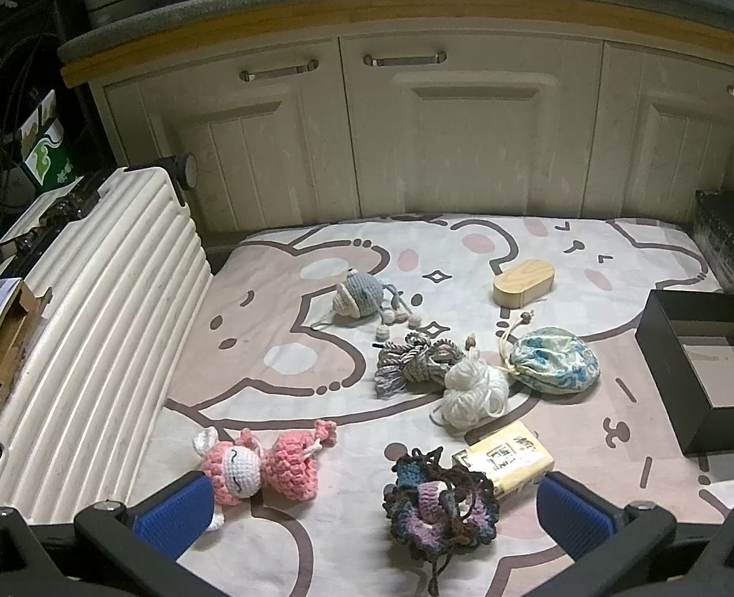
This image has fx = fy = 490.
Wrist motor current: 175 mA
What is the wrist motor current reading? 175 mA
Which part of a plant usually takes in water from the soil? The roots.
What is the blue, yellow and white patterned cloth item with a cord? A small drawstring pouch.
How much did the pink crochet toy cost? The photo can't show that.
What's the camera-distance offset of point [387, 225] beyond point [261, 370]? 19.1 cm.
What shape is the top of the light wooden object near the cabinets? An oval with rounded ends.
Let me know the depth of the cartoon-print mat at [259, 382]. 51.5 cm.
Estimate, in the real 3D scene, the distance from point [113, 119] to the cartoon-print mat at [259, 382]. 46.3 cm.
